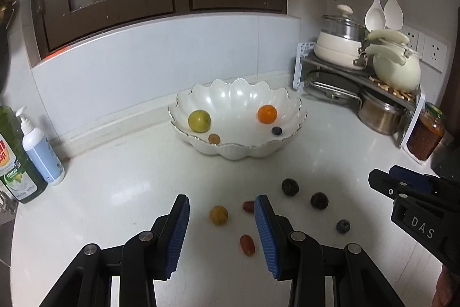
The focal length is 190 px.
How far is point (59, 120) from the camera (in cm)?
33.9
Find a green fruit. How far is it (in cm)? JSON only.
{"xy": [199, 121], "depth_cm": 39.5}
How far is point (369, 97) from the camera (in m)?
0.397
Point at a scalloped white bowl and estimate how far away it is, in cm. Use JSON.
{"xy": [256, 153], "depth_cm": 32.2}
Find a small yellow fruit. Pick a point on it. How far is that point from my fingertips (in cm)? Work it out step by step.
Where the fingertips would meet: pixel (221, 200), depth ~ 13.1 cm
Small yellow fruit: pixel (218, 214), depth ~ 25.5 cm
Ahead = object depth - fingertip depth = 25.5 - 13.1 = 12.4 cm
Right of the fingertips ~ -0.5 cm
Down from the fingertips ~ 5.4 cm
Distance = sqrt(ahead**2 + right**2 + down**2) = sqrt(12.4**2 + (-0.5)**2 + 5.4**2) = 13.5 cm
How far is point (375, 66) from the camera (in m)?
0.375
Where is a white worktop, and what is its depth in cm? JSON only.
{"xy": [112, 204], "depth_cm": 29.0}
